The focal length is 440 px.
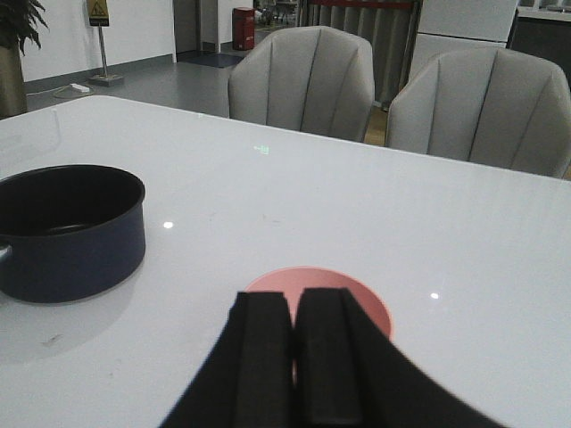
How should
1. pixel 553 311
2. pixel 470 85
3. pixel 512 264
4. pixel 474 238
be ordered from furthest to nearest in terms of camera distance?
pixel 470 85, pixel 474 238, pixel 512 264, pixel 553 311

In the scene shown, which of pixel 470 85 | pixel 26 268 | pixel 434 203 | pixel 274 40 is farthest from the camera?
pixel 274 40

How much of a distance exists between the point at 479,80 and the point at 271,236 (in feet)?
3.145

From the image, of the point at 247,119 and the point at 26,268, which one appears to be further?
the point at 247,119

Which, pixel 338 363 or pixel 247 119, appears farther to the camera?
pixel 247 119

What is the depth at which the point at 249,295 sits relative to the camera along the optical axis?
10.9 cm

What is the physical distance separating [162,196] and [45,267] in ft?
0.861

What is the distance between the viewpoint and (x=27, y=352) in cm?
39.4

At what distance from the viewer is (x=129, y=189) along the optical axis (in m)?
0.546

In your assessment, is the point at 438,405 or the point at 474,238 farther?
the point at 474,238

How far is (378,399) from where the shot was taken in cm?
7.1

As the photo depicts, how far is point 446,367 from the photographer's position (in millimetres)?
407

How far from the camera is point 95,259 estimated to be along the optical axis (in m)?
0.442

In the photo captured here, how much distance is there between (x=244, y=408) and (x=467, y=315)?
1.497 feet

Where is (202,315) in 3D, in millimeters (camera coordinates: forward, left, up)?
(448, 81, -114)

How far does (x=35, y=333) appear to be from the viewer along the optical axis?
0.416 metres

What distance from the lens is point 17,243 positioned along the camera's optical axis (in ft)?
1.343

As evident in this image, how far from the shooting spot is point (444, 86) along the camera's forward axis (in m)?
1.259

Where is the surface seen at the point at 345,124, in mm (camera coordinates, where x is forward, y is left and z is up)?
(1355, -194, 244)

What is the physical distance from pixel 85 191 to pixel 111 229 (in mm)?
155

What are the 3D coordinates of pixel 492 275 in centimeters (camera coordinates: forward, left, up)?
(53.9, -25.5, -8.8)

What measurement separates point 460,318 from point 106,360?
1.155 ft

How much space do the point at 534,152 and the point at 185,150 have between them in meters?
0.908
